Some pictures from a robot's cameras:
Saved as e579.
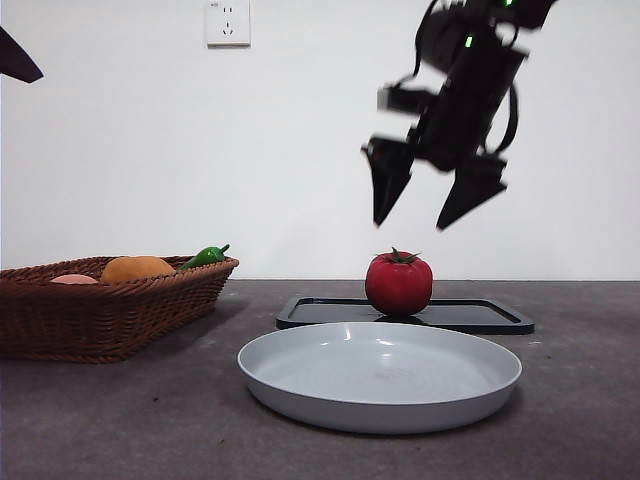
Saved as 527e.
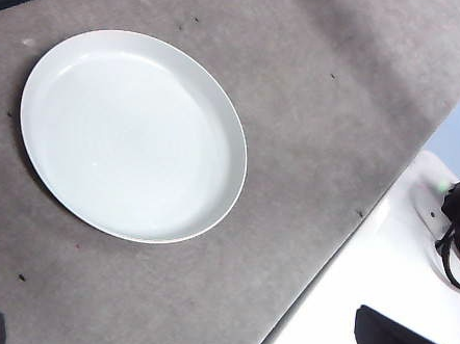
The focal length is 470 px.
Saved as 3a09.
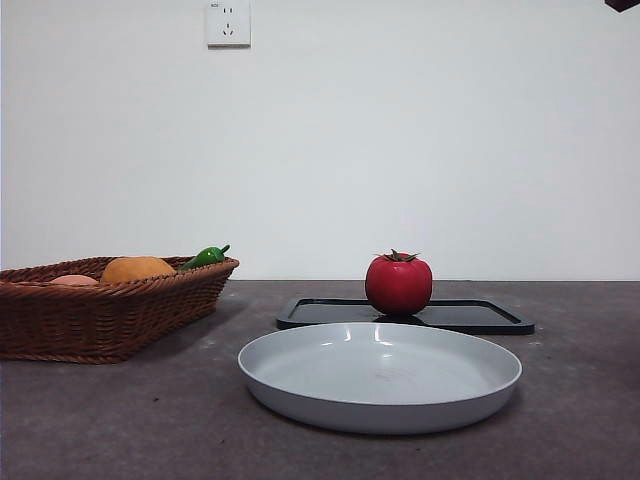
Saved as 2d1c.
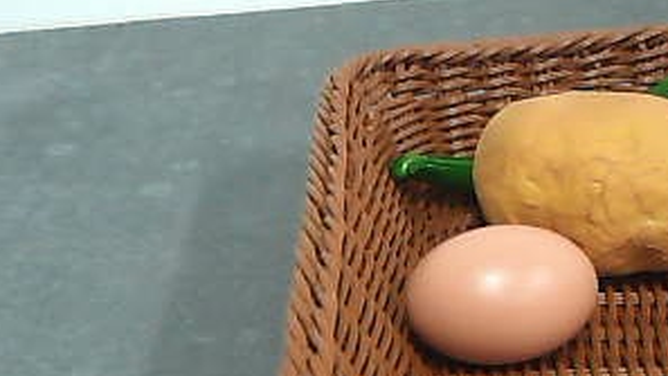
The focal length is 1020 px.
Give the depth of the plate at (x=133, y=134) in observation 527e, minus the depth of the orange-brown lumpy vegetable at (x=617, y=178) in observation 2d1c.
0.061 m
